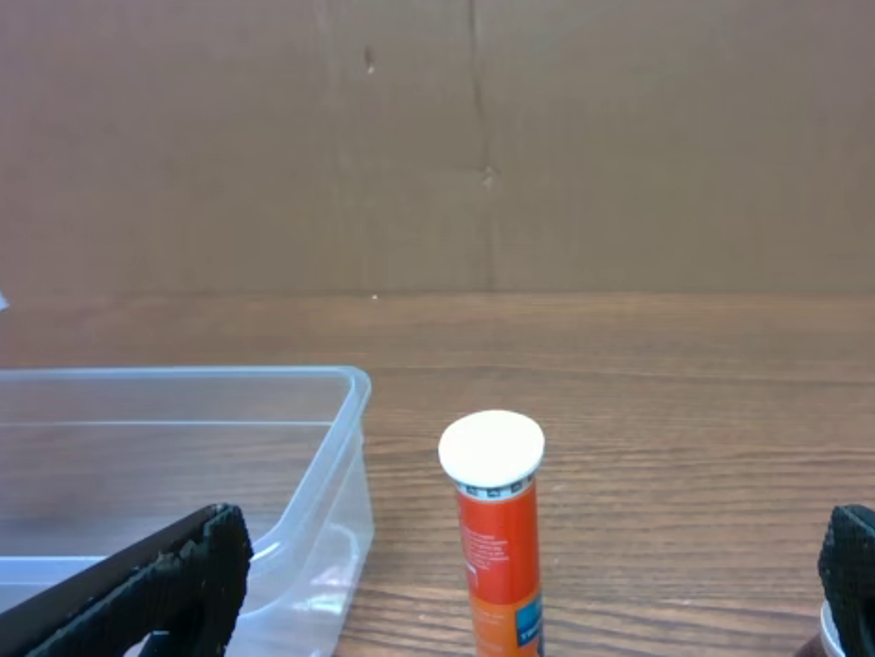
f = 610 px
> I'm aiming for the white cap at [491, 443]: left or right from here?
Left.
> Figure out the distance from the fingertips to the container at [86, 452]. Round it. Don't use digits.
Thirty-nine centimetres.
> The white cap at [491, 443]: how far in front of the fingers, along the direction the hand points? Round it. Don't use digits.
Nine centimetres.
